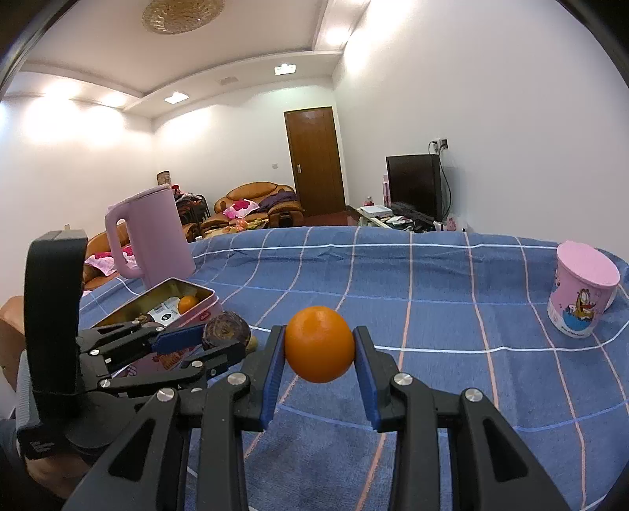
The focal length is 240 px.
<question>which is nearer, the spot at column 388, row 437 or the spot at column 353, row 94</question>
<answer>The spot at column 388, row 437 is closer.</answer>
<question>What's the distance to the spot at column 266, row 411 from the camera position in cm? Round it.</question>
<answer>I'd estimate 7 centimetres.</answer>
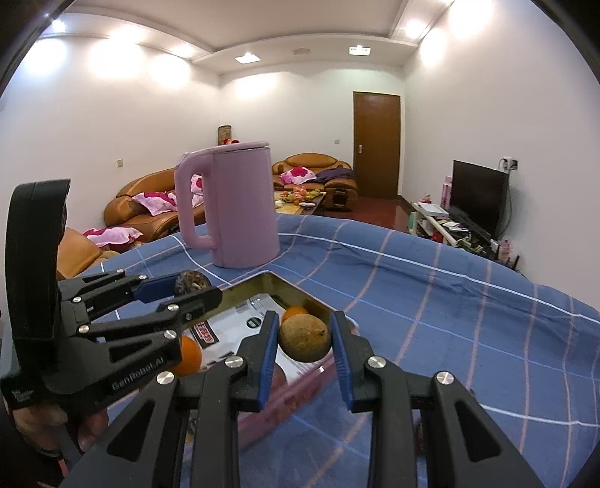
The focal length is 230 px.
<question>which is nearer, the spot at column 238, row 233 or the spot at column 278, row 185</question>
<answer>The spot at column 238, row 233 is closer.</answer>
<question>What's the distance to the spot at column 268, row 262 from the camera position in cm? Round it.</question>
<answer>I'd estimate 42 centimetres.</answer>
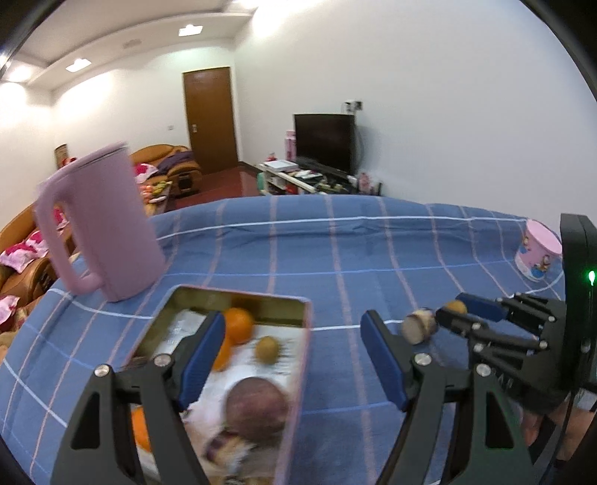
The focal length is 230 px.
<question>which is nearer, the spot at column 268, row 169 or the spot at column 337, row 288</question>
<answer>The spot at column 337, row 288 is closer.</answer>
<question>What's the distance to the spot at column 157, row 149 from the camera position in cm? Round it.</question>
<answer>I'd estimate 297 centimetres.</answer>
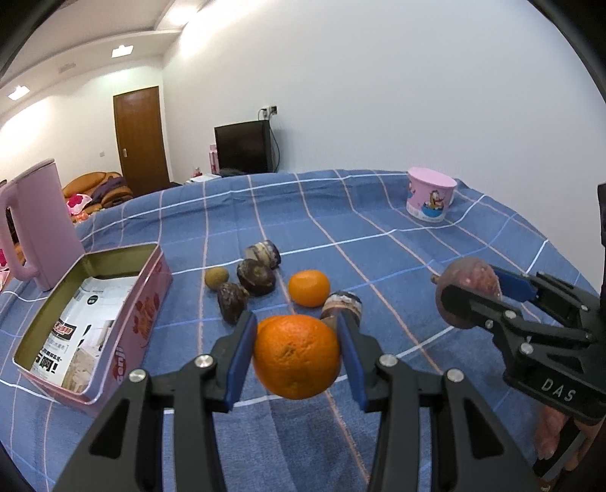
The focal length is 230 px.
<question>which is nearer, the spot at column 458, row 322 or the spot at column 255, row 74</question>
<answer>The spot at column 458, row 322 is closer.</answer>
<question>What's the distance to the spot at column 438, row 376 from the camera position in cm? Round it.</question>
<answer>I'd estimate 7 centimetres.</answer>
